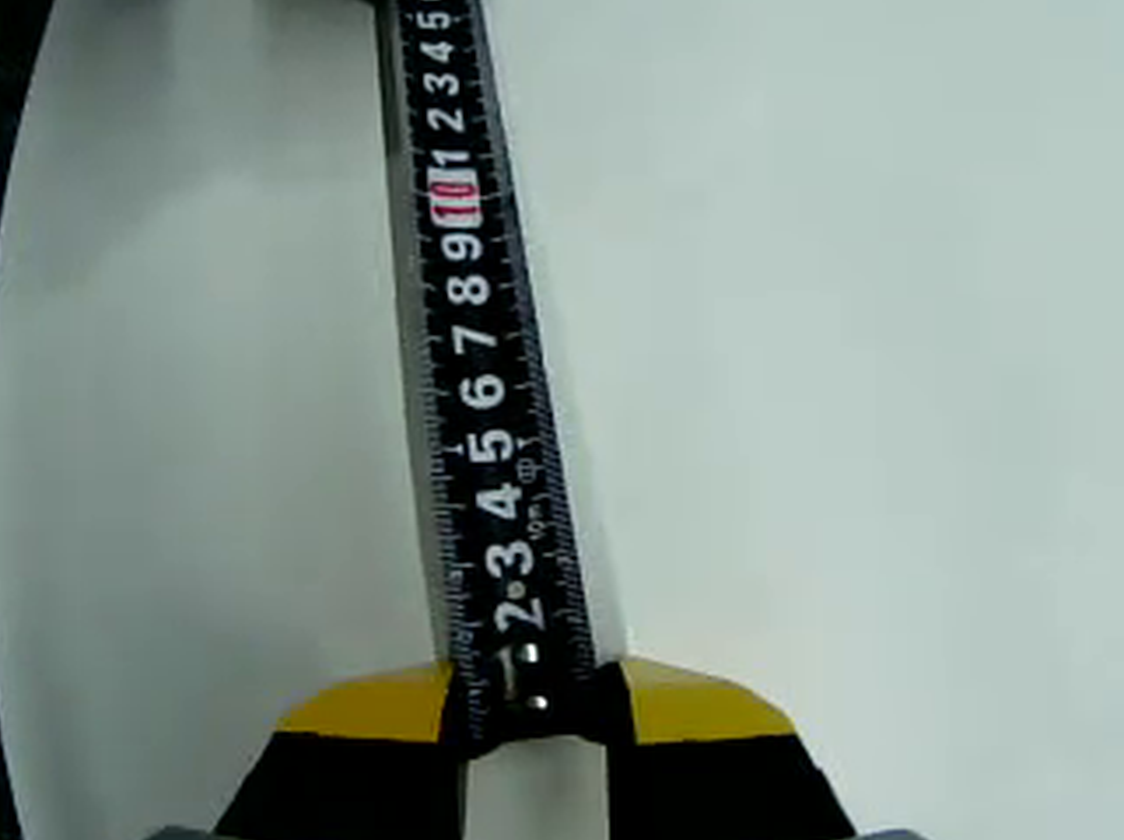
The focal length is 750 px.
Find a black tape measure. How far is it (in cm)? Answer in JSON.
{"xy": [512, 603], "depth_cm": 11.6}
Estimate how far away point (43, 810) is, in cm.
11.3
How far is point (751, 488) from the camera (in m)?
0.133
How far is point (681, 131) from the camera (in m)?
0.159
